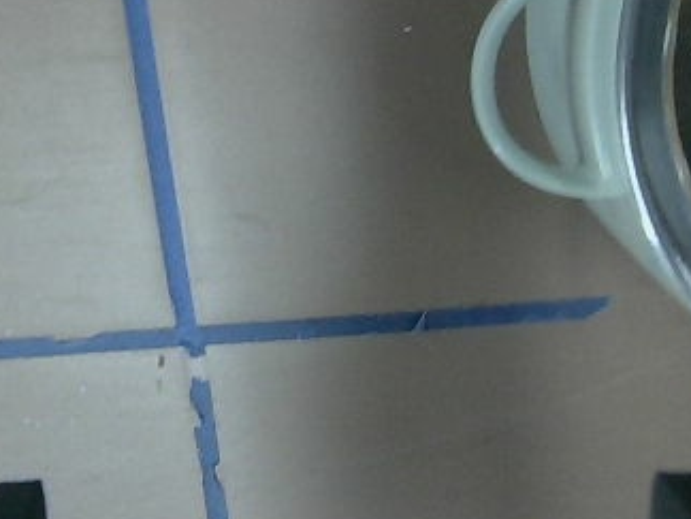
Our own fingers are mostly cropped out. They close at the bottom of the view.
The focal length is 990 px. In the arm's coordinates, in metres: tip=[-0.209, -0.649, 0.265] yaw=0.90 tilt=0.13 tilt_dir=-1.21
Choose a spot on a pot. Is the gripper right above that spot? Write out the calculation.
Pot: pixel (649, 75)
Going straight down, the gripper lands at: (337, 134)
Error right in the picture: about 0.086 m
Error up in the picture: about 0.046 m
Picture right, in the arm's axes = (cos(yaw), sin(yaw)) = (cos(0.90), sin(0.90)) = (0.622, 0.783)
Picture up, in the arm's axes = (-sin(yaw), cos(yaw)) = (-0.783, 0.622)
Move = error right * picture right + error up * picture up = 0.086 * (0.622, 0.783) + 0.046 * (-0.783, 0.622) = (0.017, 0.096) m
New position = tip + move = (-0.209, -0.649) + (0.017, 0.096) = (-0.192, -0.553) m
Distance to move = sqrt(0.017^2 + 0.096^2) = 0.097 m
Lined up (within 0.02 m)? 0.097 >= 0.02, so no
